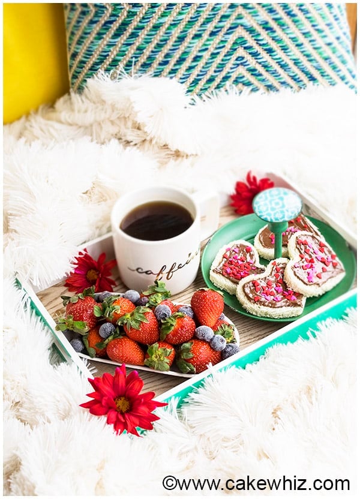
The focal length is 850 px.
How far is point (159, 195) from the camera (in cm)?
104.0
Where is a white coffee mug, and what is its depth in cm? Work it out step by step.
Position in the image: (164, 251)
Opposite edges: (123, 282), (208, 192)
Apparent size = √((208 − 123)² + (282 − 192)²) = 124 px
True size ≈ 14.6 cm
Depth = focal length × true size ÷ apparent size = 850 × 14.6 ÷ 124 = 100.1 cm
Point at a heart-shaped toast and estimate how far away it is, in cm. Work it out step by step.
Position in the image: (270, 293)
Opposite edges: (239, 283), (304, 304)
Apparent size = √((304 − 239)² + (304 − 283)²) = 68 px
True size ≈ 7.9 cm
Depth = focal length × true size ÷ apparent size = 850 × 7.9 ÷ 68 = 98.8 cm
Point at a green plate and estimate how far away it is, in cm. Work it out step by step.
Position in the image: (249, 235)
Opposite edges: (204, 249), (356, 272)
Apparent size = √((356 − 204)² + (272 − 249)²) = 154 px
True size ≈ 18.7 cm
Depth = focal length × true size ÷ apparent size = 850 × 18.7 ÷ 154 = 103.2 cm
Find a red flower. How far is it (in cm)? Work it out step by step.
Position in the image: (123, 401)
Opposite edges: (88, 378), (155, 420)
Apparent size = √((155 − 88)² + (420 − 378)²) = 79 px
True size ≈ 8.1 cm
Depth = focal length × true size ÷ apparent size = 850 × 8.1 ÷ 79 = 87.2 cm
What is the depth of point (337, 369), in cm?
92.7
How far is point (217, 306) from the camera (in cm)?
93.7
